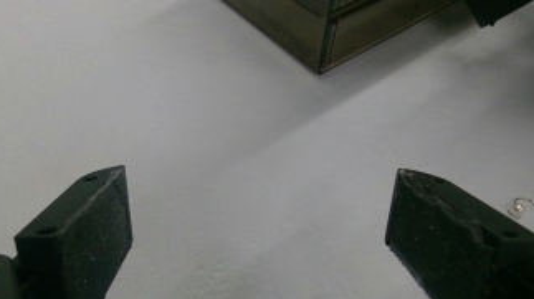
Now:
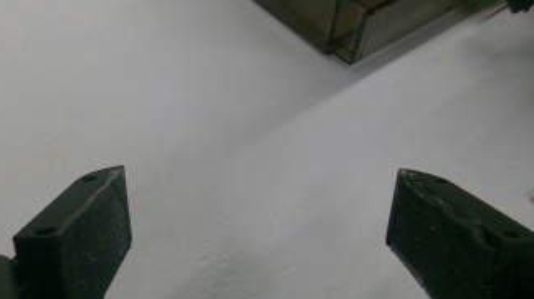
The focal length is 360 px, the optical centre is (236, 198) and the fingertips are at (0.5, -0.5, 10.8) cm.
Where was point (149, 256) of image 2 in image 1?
[148, 266]
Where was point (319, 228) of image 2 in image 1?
[308, 239]
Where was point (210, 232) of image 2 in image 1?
[205, 242]
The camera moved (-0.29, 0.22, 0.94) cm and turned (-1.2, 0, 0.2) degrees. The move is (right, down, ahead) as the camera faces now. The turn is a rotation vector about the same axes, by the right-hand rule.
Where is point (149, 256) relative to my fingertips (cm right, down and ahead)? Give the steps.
Match in image 1: (148, 266)
Lens distortion: small
Without the rotation = (148, 266) rotated by (1.2, 0, -0.2) degrees = (149, 259)
Parallax in y = 259 - 256 = 3 px, too small to triangulate
Estimated depth: about 14.8 cm
Right of the camera = (x - centre x) * depth / focal length = (149 - 236) * 14.8 / 360 = -3.6 cm
Down from the camera = (y - centre y) * depth / focal length = (256 - 198) * 14.8 / 360 = 2.4 cm
From the fingertips = (right, down, depth) - fingertips = (-3.6, 2.4, 14.8) - (0.5, -0.5, 10.8) = (-4.1, 2.9, 4.0) cm
Between the fingers? no
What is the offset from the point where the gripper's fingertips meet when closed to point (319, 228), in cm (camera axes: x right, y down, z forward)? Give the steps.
Match in image 1: (308, 239)
Lens distortion: small
Without the rotation = (308, 239) rotated by (1.2, 0, -0.2) degrees = (308, 231)
Parallax in x = 308 - 319 = -11 px
Pixels from centre = 308 - 236 = 72 px
Depth = (focal length * move right - pixels from centre * move ahead) / parallax = (360 * (-0.29) - 72 * 0.94) / (-11) = (-104.4 - 67.68) / (-11) = -172.08 / (-11) = 15.6 cm
Right of the camera = (x - centre x) * depth / focal length = (319 - 236) * 15.6 / 360 = 3.6 cm
Down from the camera = (y - centre y) * depth / focal length = (228 - 198) * 15.6 / 360 = 1.3 cm
From the fingertips = (right, down, depth) - fingertips = (3.6, 1.3, 15.6) - (0.5, -0.5, 10.8) = (3.1, 1.8, 4.8) cm
Between the fingers? no
